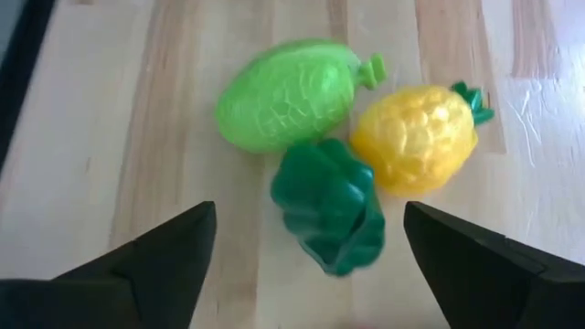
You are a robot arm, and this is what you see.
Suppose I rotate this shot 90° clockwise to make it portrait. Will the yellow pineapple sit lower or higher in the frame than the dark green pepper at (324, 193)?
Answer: lower
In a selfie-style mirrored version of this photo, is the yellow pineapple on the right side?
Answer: no
